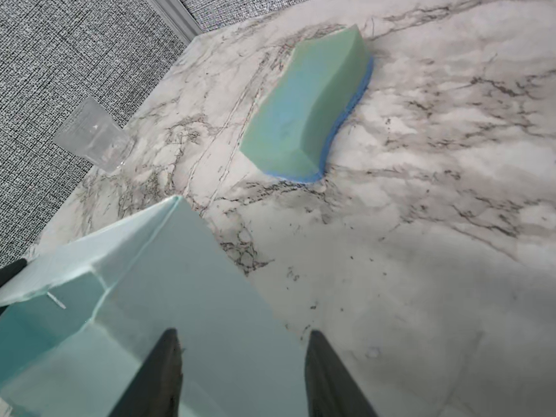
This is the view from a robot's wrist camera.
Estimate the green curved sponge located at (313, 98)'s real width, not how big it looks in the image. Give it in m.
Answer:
0.06 metres.
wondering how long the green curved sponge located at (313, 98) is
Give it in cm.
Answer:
11 centimetres.
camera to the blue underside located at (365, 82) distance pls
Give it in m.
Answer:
0.24 metres.
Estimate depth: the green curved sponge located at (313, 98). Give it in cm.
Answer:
22 centimetres.
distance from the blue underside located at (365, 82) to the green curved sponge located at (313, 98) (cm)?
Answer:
5 centimetres.
